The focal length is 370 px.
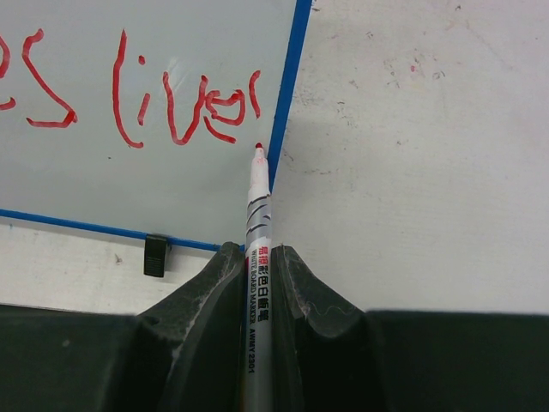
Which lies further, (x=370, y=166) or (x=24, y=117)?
(x=370, y=166)

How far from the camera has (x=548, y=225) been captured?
0.291m

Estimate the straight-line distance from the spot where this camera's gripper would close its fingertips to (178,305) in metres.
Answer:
0.069

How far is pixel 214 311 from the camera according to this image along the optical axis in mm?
78

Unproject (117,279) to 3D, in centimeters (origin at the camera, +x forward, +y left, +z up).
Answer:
(25.0, 10.7, -5.0)

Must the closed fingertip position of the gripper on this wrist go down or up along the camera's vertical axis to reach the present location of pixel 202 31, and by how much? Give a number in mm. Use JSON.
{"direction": "up", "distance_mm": 89}

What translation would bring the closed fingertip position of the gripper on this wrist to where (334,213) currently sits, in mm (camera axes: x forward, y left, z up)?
(125, -51, 13)

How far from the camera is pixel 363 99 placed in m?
0.294

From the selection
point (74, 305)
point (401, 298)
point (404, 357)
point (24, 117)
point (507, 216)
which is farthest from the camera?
point (507, 216)

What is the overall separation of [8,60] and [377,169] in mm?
235

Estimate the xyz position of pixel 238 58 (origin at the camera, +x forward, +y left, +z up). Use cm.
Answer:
(15.7, 1.5, 6.2)

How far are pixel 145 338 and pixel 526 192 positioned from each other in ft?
1.096

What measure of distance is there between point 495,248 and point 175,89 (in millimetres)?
255

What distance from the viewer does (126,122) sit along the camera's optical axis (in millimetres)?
180

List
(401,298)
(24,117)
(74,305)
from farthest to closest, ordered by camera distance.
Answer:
1. (401,298)
2. (74,305)
3. (24,117)

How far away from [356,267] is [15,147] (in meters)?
0.224

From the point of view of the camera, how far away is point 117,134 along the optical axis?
0.185m

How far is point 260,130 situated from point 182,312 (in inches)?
4.64

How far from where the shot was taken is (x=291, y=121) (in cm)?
28.4

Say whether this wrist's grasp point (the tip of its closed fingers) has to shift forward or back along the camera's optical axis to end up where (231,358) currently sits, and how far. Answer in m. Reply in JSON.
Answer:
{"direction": "back", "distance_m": 0.062}

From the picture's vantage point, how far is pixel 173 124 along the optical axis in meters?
0.179

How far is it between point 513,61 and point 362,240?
0.674 ft

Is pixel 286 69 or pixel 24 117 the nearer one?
pixel 286 69

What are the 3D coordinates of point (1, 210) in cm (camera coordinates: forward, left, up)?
(22.8, 17.2, -0.3)

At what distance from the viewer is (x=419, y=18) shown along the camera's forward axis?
12.35 inches

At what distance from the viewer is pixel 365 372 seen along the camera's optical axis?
0.033 metres
